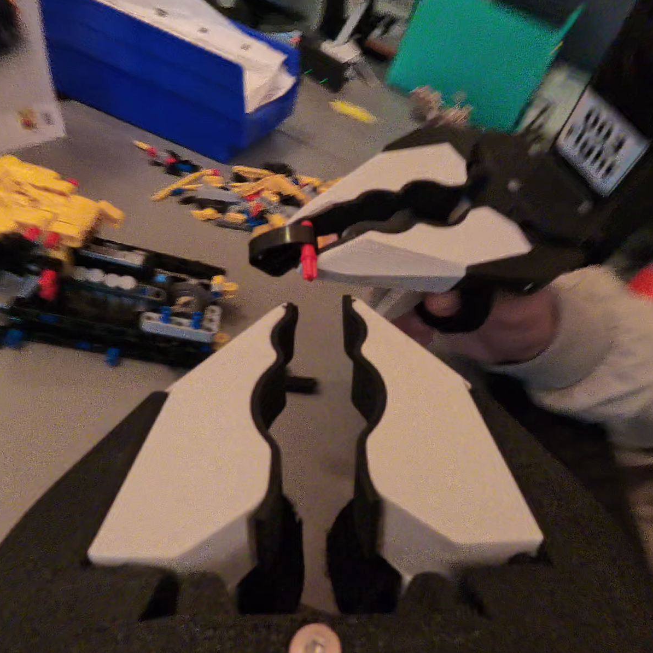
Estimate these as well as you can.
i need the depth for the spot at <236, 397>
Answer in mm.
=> Estimated at 92 mm.
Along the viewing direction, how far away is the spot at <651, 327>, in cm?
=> I'd estimate 30.3 cm.
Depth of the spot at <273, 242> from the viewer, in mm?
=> 151 mm from the camera.
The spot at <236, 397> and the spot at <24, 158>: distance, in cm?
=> That's roughly 39.6 cm.
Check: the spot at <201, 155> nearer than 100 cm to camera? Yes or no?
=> Yes.
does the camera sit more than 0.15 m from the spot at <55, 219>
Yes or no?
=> Yes.
